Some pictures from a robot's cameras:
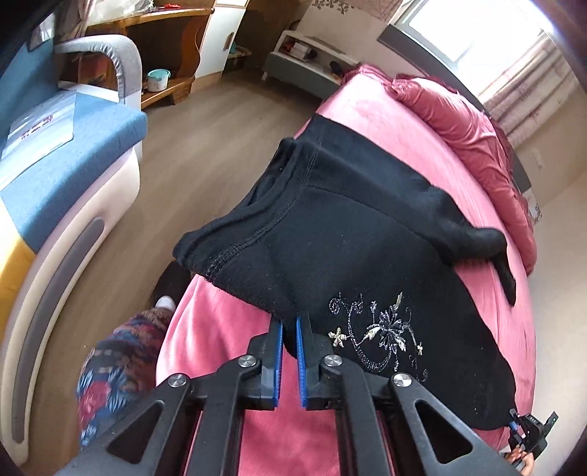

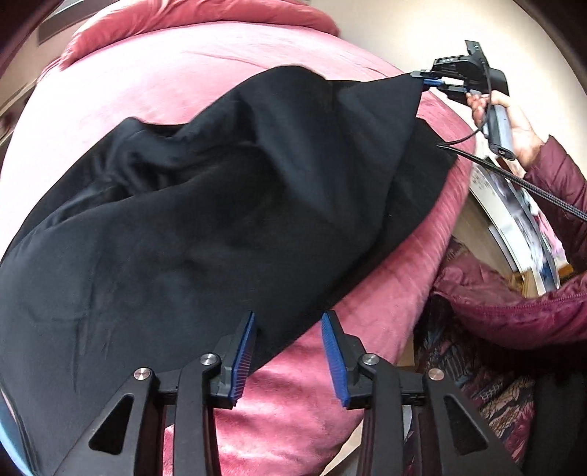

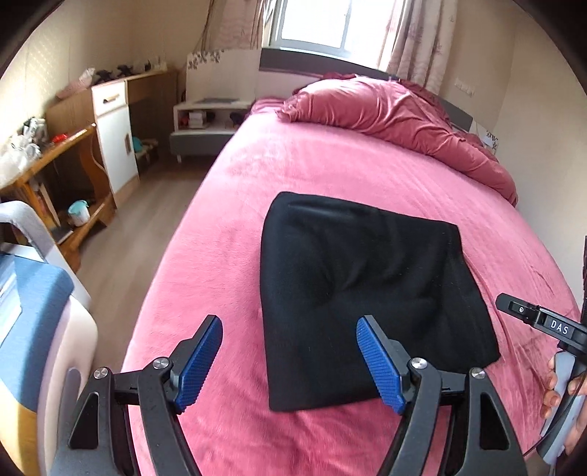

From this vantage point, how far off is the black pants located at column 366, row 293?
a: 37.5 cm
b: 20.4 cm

b

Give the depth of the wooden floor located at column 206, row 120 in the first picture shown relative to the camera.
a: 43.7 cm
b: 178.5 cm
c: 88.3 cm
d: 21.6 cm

c

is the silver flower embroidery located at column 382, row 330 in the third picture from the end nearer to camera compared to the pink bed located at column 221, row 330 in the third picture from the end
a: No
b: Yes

a

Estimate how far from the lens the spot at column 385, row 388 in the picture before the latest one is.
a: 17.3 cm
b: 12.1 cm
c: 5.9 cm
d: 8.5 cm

c

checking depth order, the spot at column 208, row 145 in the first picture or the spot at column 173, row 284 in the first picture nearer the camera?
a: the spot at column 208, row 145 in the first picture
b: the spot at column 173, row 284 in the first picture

b

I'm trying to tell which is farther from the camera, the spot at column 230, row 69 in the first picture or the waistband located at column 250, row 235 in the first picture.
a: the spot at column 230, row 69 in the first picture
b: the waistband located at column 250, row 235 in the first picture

a

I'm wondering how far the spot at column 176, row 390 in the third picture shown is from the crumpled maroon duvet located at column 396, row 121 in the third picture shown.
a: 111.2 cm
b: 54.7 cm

a

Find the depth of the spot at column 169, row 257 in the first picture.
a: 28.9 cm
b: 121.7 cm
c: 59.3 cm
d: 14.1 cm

c

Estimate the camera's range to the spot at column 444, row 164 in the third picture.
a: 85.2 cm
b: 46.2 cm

a

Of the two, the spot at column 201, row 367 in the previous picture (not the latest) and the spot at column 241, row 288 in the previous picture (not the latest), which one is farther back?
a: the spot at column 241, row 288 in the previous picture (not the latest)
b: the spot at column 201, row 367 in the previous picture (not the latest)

a

